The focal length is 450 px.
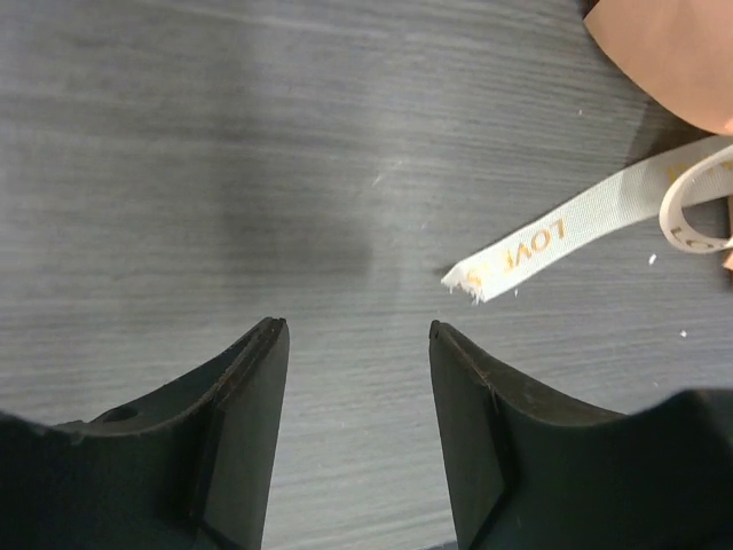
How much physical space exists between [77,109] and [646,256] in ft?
0.80

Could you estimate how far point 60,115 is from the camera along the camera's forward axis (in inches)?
4.73

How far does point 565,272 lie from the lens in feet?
0.68

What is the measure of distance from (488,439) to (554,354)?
0.17 m

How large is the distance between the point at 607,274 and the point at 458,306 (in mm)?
82

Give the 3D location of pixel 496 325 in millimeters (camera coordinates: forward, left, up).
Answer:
(207, -59, -22)

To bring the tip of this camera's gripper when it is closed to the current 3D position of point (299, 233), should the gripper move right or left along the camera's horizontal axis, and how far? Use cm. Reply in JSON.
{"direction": "left", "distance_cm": 2.0}

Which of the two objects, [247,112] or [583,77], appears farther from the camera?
[583,77]

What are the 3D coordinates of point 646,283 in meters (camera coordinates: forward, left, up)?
(0.231, -0.145, -0.003)

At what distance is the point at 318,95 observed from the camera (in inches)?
5.50

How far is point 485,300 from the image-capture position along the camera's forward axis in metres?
0.20

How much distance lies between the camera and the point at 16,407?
149mm

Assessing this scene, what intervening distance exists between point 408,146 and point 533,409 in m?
0.11

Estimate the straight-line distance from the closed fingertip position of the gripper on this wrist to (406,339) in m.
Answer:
0.05

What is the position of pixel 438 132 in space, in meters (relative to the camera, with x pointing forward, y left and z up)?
(0.158, -0.025, 0.051)

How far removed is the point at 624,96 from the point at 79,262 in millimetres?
207

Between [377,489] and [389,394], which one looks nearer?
[389,394]

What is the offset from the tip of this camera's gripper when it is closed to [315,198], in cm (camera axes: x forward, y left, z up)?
(0.4, 1.4, 4.5)

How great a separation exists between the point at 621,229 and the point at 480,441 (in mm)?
163

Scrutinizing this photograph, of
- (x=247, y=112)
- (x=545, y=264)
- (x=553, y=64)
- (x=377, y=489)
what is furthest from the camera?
(x=377, y=489)

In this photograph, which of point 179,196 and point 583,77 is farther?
point 583,77

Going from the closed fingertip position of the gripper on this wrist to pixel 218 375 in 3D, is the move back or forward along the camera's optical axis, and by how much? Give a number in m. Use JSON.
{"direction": "back", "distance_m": 0.052}

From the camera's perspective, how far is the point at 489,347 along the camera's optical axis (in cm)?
21.2

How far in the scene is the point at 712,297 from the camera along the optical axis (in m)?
0.26

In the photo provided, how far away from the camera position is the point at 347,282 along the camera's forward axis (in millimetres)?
171

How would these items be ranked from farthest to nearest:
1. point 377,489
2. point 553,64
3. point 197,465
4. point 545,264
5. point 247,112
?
point 377,489 → point 545,264 → point 553,64 → point 247,112 → point 197,465

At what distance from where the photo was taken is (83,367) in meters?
0.15
